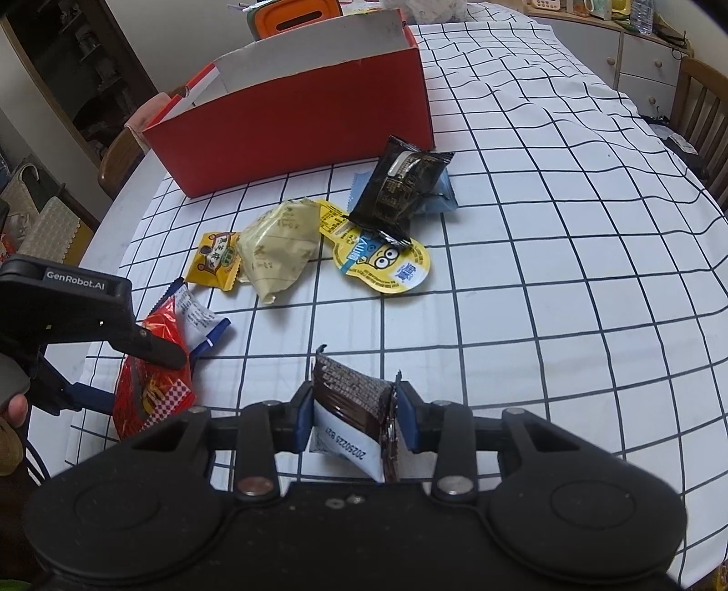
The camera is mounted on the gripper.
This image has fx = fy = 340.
- the point at [446, 328] observed depth: 7.8 in
- camera-to-point at [383, 129] distance: 10.5 in
- the point at [515, 289] depth from viewpoint: 7.8 in
- lens-to-point at [552, 400] distance: 6.3 in
- closer to camera (the point at [234, 77] vs the point at [571, 123]): The point at [571, 123]
- d(the point at [552, 400], the point at [347, 317]): 5.3 in
